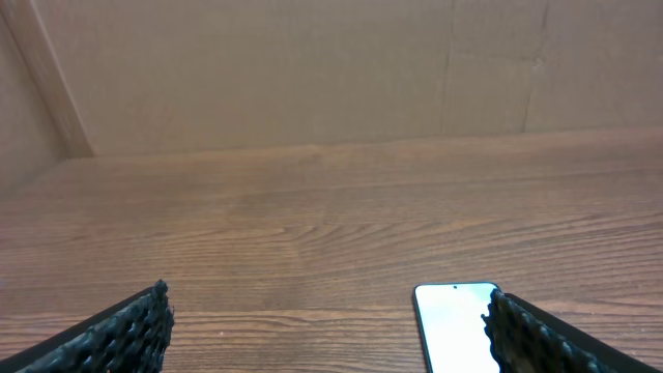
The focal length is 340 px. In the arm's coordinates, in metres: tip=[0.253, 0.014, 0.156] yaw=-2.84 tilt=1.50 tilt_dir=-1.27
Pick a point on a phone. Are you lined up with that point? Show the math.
Phone: at (452, 326)
Spot straight below the gripper: below the picture
Gap right in the picture ≈ 0.090 m
Gap up in the picture ≈ 0.117 m
Picture right, in the arm's axes = (cos(yaw), sin(yaw)) = (cos(-2.84), sin(-2.84)) = (-0.955, -0.297)
Picture up, in the arm's axes = (-sin(yaw), cos(yaw)) = (0.297, -0.955)
Move = gap right · picture right + gap up · picture up = 0.090 · (-0.955, -0.297) + 0.117 · (0.297, -0.955) = (-0.051, -0.138) m
Goal = tip + move = (0.253, 0.014) + (-0.051, -0.138) = (0.202, -0.124) m
Distance to move = √((-0.051)² + (-0.138)²) = 0.147 m
Lined up (within 0.02 m)? 0.147 ≥ 0.02, so no
